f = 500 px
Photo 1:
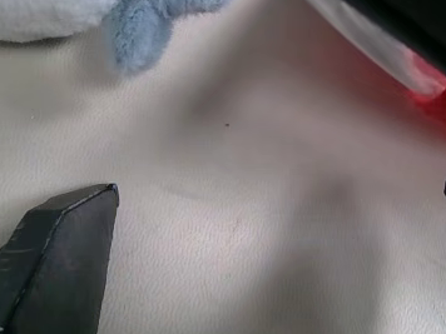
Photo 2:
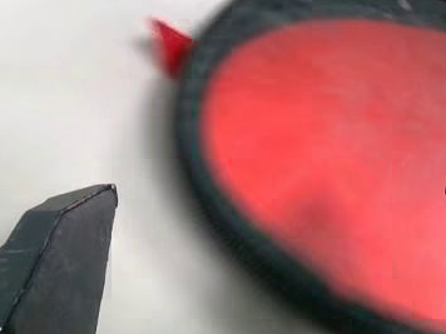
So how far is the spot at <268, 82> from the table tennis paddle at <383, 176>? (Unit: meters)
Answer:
approx. 0.052 m
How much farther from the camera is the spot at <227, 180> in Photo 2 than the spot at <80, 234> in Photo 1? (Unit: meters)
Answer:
0.063 m
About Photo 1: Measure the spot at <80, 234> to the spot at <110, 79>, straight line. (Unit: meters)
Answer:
approx. 0.054 m
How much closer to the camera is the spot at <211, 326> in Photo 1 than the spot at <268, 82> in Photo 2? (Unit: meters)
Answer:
0.076 m
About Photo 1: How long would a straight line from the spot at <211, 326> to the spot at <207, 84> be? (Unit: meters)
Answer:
approx. 0.062 m
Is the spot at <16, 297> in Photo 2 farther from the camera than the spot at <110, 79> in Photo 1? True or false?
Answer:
false
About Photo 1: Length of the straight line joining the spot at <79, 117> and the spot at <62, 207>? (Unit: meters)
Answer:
approx. 0.040 m
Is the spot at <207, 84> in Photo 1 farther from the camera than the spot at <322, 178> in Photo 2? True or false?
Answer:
false
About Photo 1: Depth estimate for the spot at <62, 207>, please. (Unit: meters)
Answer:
approx. 0.082 m
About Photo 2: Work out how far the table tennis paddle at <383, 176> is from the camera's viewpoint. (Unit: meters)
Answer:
approx. 0.157 m
